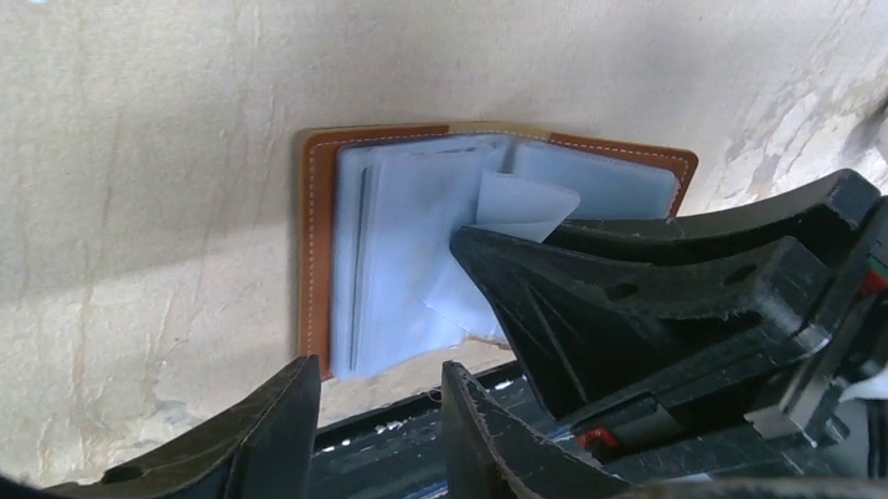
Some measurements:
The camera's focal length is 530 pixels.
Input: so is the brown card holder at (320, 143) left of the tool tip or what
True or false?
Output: True.
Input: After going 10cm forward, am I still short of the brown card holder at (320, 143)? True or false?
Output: False.
